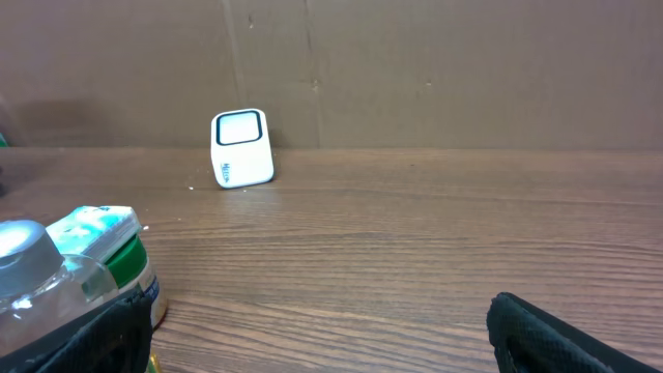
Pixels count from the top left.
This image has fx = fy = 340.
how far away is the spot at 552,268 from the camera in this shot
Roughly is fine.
Maybe 0.33 m.
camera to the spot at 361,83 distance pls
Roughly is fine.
Close to 0.57 m.
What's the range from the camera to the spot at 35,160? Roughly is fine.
0.72 m from the camera.
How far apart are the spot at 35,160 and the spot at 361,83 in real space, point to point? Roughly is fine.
Around 0.71 m, point to point.
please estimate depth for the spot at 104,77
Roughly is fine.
Estimated at 0.68 m.
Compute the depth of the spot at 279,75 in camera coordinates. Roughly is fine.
0.60 m.
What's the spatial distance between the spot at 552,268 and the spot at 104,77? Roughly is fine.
approx 0.82 m
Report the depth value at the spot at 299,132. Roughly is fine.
0.64 m from the camera.
